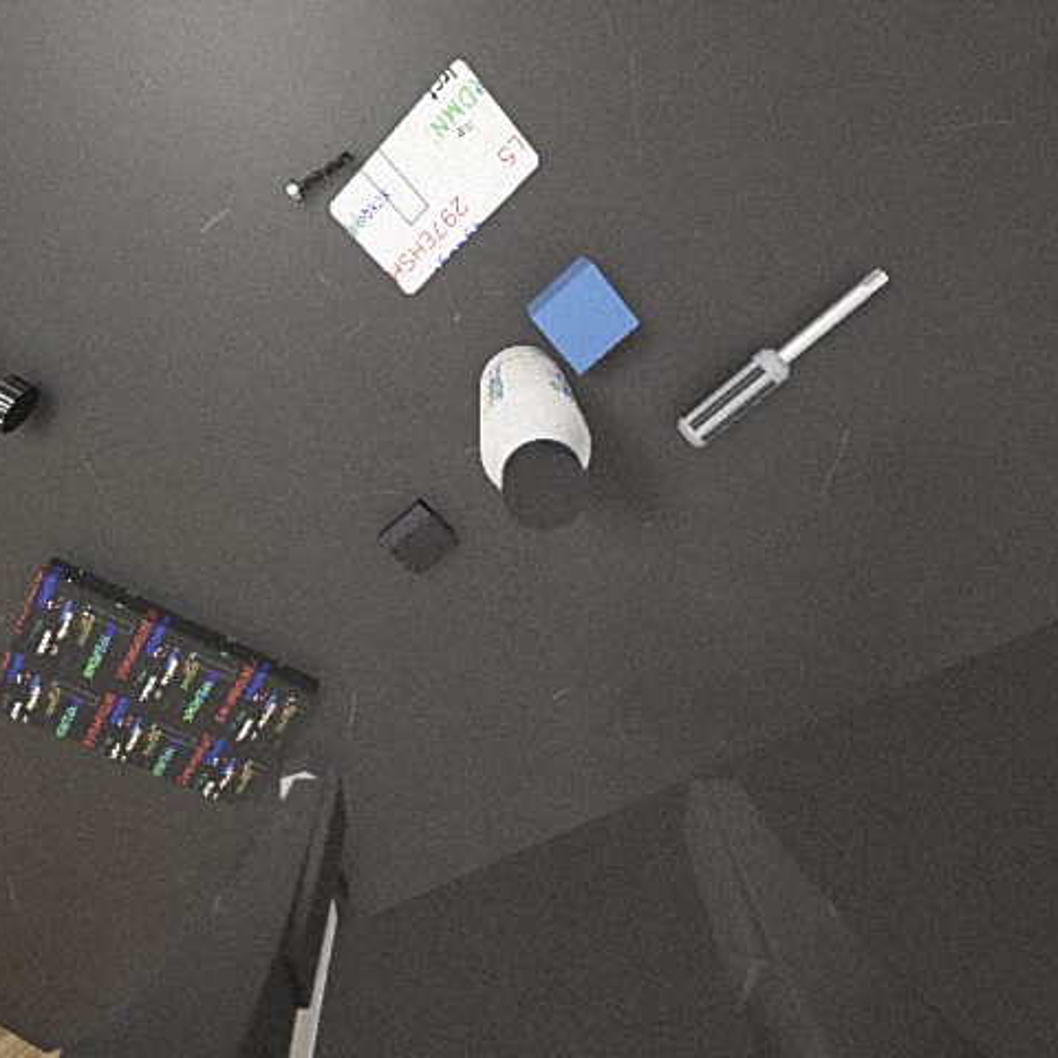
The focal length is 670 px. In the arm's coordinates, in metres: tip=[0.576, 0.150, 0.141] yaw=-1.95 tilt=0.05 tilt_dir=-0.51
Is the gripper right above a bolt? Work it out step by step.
Bolt: at (318, 175)
Spot straight below the gripper: (495, 471)
Error right in the picture ≈ -0.079 m
Error up in the picture ≈ 0.102 m
Picture right, in the arm's axes = (cos(yaw), sin(yaw)) = (cos(-1.95), sin(-1.95)) = (-0.370, -0.929)
Picture up, in the arm's axes = (-sin(yaw), cos(yaw)) = (0.929, -0.370)
Move = error right × picture right + error up × picture up = -0.079 × (-0.370, -0.929) + 0.102 × (0.929, -0.370) = (0.124, 0.036) m
Goal = tip + move = (0.576, 0.150) + (0.124, 0.036) = (0.700, 0.186) m
Length of the move = √(0.124² + 0.036²) = 0.129 m
Lined up (within 0.02 m)? 0.129 ≥ 0.02, so no
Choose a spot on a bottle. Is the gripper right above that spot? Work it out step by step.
Bottle: at (534, 439)
Spot straight below the gripper: (495, 471)
Error right in the picture ≈ 0.012 m
Error up in the picture ≈ 0.018 m
Picture right, in the arm's axes = (cos(yaw), sin(yaw)) = (cos(-1.95), sin(-1.95)) = (-0.370, -0.929)
Picture up, in the arm's axes = (-sin(yaw), cos(yaw)) = (0.929, -0.370)
Move = error right × picture right + error up × picture up = 0.012 × (-0.370, -0.929) + 0.018 × (0.929, -0.370) = (0.012, -0.018) m
Goal = tip + move = (0.576, 0.150) + (0.012, -0.018) = (0.588, 0.132) m
Length of the move = √(0.012² + (-0.018)²) = 0.022 m
Lined up (within 0.02 m)? 0.022 ≥ 0.02, so no
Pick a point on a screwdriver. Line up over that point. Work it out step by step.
Screwdriver: at (765, 371)
Spot straight below the gripper: (495, 471)
Error right in the picture ≈ 0.135 m
Error up in the picture ≈ 0.017 m
Picture right, in the arm's axes = (cos(yaw), sin(yaw)) = (cos(-1.95), sin(-1.95)) = (-0.370, -0.929)
Picture up, in the arm's axes = (-sin(yaw), cos(yaw)) = (0.929, -0.370)
Move = error right × picture right + error up × picture up = 0.135 × (-0.370, -0.929) + 0.017 × (0.929, -0.370) = (-0.034, -0.132) m
Goal = tip + move = (0.576, 0.150) + (-0.034, -0.132) = (0.542, 0.018) m
Length of the move = √((-0.034)² + (-0.132)²) = 0.136 m
Lined up to begin with (within 0.02 m)? 0.136 ≥ 0.02, so no
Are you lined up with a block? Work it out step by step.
Block: at (583, 314)
Spot straight below the gripper: (495, 471)
Error right in the picture ≈ 0.041 m
Error up in the picture ≈ 0.046 m
Picture right, in the arm's axes = (cos(yaw), sin(yaw)) = (cos(-1.95), sin(-1.95)) = (-0.370, -0.929)
Picture up, in the arm's axes = (-sin(yaw), cos(yaw)) = (0.929, -0.370)
Move = error right × picture right + error up × picture up = 0.041 × (-0.370, -0.929) + 0.046 × (0.929, -0.370) = (0.028, -0.055) m
Goal = tip + move = (0.576, 0.150) + (0.028, -0.055) = (0.604, 0.095) m
Length of the move = √(0.028² + (-0.055)²) = 0.062 m
Lined up (within 0.02 m)? 0.062 ≥ 0.02, so no
